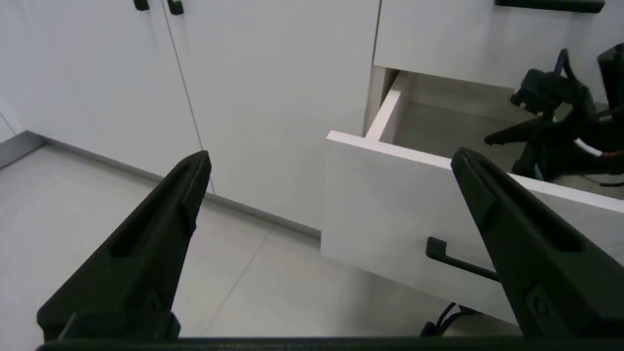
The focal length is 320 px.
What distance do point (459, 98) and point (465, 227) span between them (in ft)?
1.295

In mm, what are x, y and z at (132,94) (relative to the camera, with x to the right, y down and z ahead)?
(-398, -192, 705)

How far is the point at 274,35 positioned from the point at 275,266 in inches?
20.34

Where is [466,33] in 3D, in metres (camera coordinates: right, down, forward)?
(0.195, -0.185, 0.400)

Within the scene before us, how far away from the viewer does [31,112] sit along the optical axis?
36.32 inches

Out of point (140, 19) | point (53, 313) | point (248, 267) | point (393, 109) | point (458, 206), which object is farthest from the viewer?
point (248, 267)

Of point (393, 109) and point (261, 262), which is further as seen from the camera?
point (261, 262)

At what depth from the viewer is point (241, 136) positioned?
2.159ft

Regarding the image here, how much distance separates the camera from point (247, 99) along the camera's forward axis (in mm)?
594

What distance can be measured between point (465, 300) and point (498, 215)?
1.182 feet

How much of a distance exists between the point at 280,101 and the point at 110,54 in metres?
0.393

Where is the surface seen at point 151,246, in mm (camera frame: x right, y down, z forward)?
(-41, 17, 81)

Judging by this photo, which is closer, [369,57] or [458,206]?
[458,206]

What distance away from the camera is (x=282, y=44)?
501mm

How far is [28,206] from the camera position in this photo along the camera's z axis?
0.906 m

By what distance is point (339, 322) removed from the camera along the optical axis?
0.690 metres

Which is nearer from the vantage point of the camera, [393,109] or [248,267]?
[393,109]

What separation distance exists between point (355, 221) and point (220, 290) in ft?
1.575

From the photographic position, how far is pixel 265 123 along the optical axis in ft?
2.005

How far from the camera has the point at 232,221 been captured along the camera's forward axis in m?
0.857

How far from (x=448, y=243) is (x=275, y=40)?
386 mm

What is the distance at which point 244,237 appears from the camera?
2.710 feet

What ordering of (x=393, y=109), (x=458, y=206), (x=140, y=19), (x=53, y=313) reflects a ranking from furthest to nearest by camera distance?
(x=140, y=19)
(x=393, y=109)
(x=458, y=206)
(x=53, y=313)
